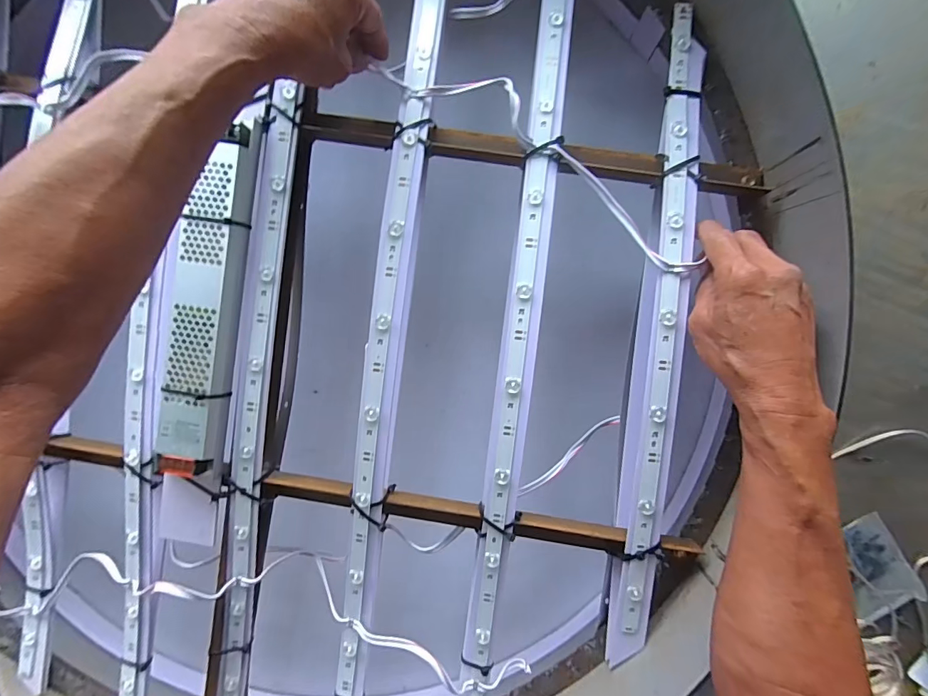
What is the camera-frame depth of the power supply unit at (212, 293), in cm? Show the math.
Edges: (234, 126), (195, 462)
Real size across the line of sight ≈ 28.5 cm
Size in the image = √((234 − 195)² + (462 − 126)²) = 338 px
Focal length ≈ 420 px
Depth = focal length × real size / size in the image = 420 × 28.5 / 338 = 35.4 cm
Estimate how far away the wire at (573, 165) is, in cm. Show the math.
Edges: (400, 64), (700, 267)
Real size across the line of sight ≈ 29.2 cm
Size in the image = √((700 − 400)² + (267 − 64)²) = 362 px
Depth = focal length × real size / size in the image = 420 × 29.2 / 362 = 33.9 cm
